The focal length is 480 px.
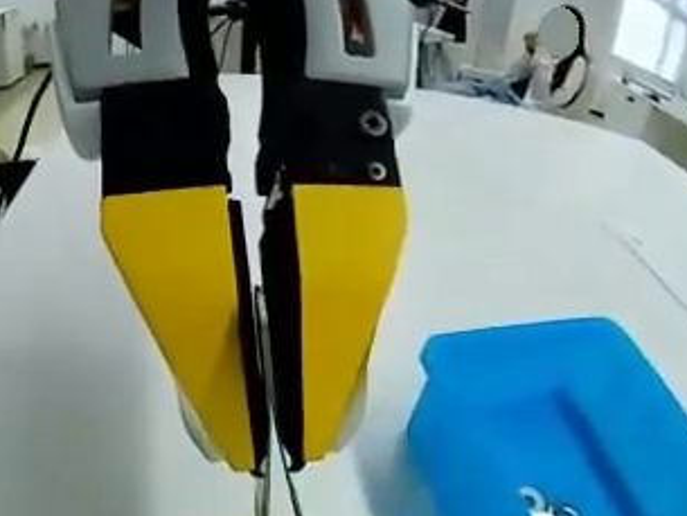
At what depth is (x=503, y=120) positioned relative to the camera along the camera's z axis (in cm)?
75.2

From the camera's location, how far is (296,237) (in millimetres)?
77

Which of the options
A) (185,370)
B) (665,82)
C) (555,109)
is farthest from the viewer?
(665,82)

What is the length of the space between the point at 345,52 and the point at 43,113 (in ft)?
10.760

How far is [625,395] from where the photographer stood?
0.671 ft

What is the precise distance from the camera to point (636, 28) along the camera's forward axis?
159.00 inches

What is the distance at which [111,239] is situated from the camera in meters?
0.066

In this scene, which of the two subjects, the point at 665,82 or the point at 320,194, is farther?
the point at 665,82

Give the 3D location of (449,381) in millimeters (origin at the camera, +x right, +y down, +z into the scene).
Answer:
(40, 45, 170)

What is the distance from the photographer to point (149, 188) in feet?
0.230

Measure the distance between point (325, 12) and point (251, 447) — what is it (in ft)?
0.276

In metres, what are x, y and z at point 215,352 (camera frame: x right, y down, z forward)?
(-0.019, 0.014, 0.069)

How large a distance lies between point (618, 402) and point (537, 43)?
7.442 ft

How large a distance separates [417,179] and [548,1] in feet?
13.995

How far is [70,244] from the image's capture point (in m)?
0.283

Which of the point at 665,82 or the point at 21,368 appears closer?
the point at 21,368

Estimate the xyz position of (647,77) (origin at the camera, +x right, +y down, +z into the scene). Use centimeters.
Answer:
(342.9, -209.5, 427.8)

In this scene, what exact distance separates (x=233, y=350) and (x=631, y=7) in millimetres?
5689

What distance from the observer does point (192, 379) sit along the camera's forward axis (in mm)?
67

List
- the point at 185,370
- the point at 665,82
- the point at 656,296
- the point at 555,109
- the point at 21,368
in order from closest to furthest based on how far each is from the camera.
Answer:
the point at 185,370 < the point at 21,368 < the point at 656,296 < the point at 555,109 < the point at 665,82

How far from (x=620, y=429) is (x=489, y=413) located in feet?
0.239

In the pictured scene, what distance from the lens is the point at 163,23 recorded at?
0.079 metres

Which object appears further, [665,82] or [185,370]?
[665,82]
